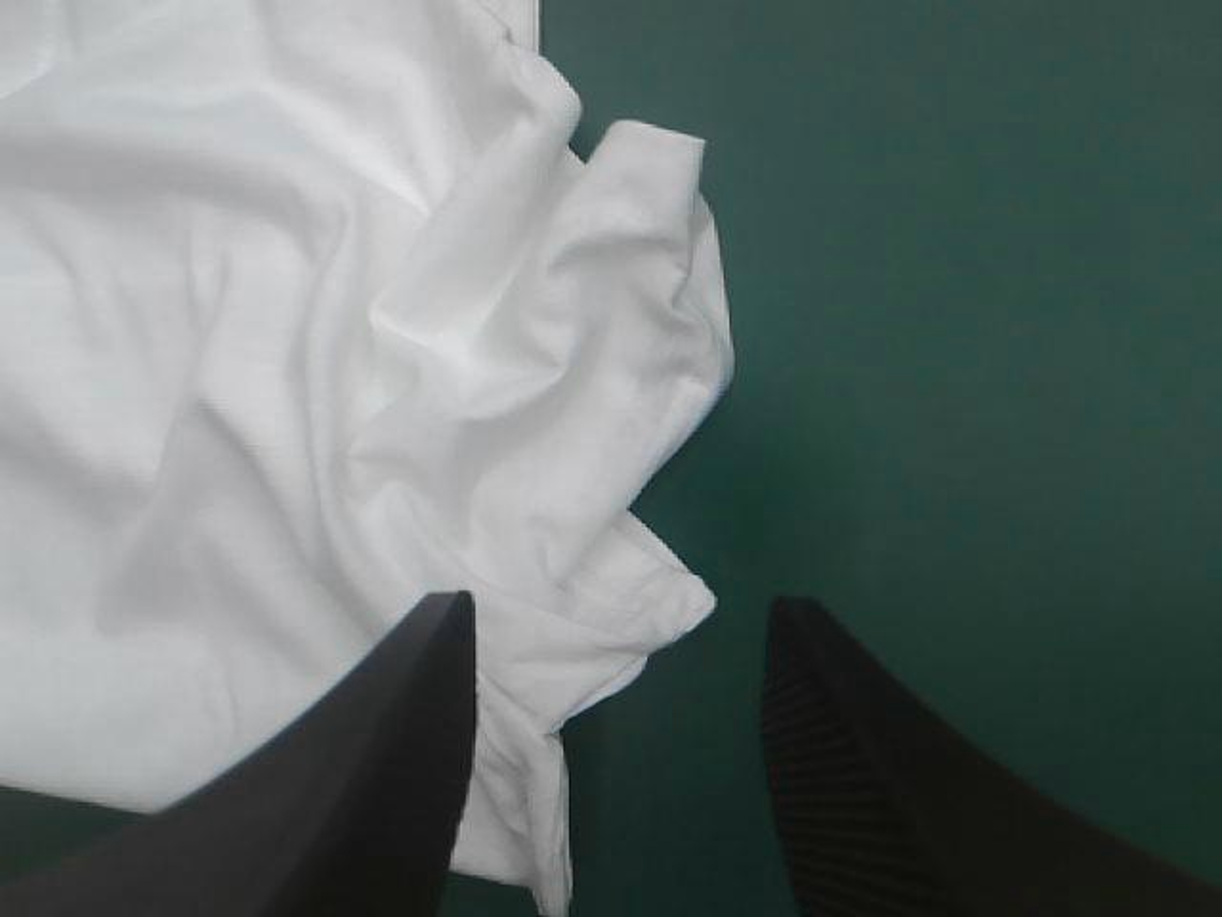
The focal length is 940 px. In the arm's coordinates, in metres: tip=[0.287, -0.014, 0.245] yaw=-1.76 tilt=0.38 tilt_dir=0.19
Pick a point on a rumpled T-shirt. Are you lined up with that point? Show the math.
Rumpled T-shirt: pixel (289, 287)
Where the gripper would land: (690, 516)
Error right in the picture ≈ -0.128 m
Error up in the picture ≈ 0.068 m
Picture right, in the arm's axes = (cos(yaw), sin(yaw)) = (cos(-1.76), sin(-1.76)) = (-0.188, -0.982)
Picture up, in the arm's axes = (-sin(yaw), cos(yaw)) = (0.982, -0.188)
Move = error right × picture right + error up × picture up = -0.128 × (-0.188, -0.982) + 0.068 × (0.982, -0.188) = (0.091, 0.113) m
New position = tip + move = (0.287, -0.014) + (0.091, 0.113) = (0.378, 0.099) m
Length of the move = √(0.091² + 0.113²) = 0.145 m
Lined up (within 0.02 m)? 0.145 ≥ 0.02, so no
